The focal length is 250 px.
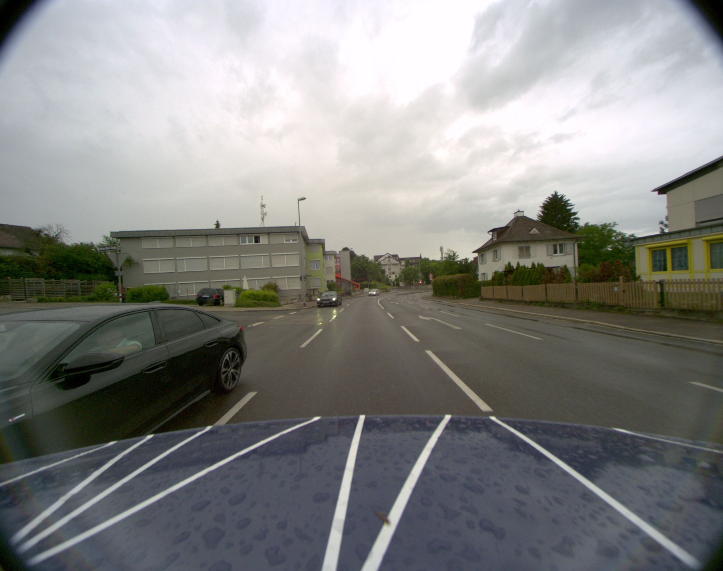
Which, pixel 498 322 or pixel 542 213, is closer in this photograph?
pixel 498 322

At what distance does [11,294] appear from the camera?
20.1m

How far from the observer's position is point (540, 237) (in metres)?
28.7

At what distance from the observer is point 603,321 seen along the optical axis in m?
9.36

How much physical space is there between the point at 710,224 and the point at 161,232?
4911cm

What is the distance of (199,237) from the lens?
33585mm

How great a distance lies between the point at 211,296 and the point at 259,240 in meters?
18.9

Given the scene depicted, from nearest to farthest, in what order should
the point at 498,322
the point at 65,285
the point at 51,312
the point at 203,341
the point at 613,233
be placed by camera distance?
the point at 203,341, the point at 498,322, the point at 51,312, the point at 65,285, the point at 613,233

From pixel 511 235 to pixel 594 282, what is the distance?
19.5m

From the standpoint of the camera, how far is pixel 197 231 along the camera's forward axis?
3305cm

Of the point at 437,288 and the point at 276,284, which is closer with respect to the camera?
the point at 276,284

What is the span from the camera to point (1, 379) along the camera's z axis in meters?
2.53

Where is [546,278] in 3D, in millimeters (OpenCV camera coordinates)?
(11008, -567, 15255)

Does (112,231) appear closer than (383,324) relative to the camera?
No

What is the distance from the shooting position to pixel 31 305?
60.6 feet

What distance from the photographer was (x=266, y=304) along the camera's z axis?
2231cm

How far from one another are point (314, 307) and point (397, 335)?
51.4ft

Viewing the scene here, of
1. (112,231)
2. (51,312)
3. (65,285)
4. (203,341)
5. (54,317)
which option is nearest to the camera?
(203,341)

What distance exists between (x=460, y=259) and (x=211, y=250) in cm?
4019

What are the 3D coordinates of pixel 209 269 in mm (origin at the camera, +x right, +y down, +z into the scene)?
(-20439, -2516, 33771)

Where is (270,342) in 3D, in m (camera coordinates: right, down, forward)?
(-2.94, 1.74, 8.10)

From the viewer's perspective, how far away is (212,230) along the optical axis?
34126 millimetres

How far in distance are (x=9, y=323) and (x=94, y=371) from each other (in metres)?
15.3
